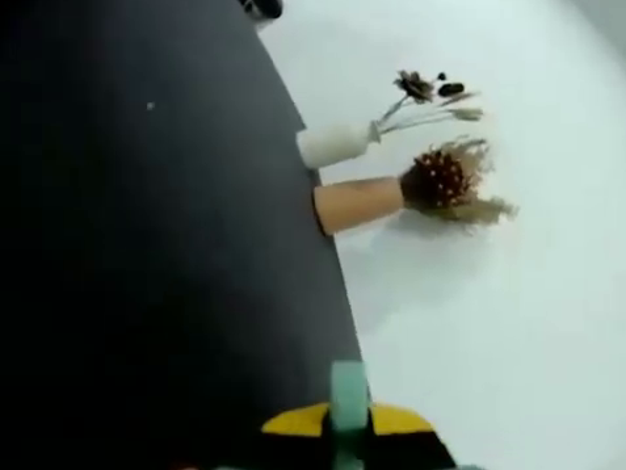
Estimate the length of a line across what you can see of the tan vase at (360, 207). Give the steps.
True span ~ 6.9 cm
Edges: (354, 182), (364, 222)
Span in the image = sqrt((364 - 354)**2 + (222 - 182)**2) = 41 px
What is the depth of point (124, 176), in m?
0.070
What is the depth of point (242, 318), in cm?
14.4
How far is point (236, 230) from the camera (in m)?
0.157
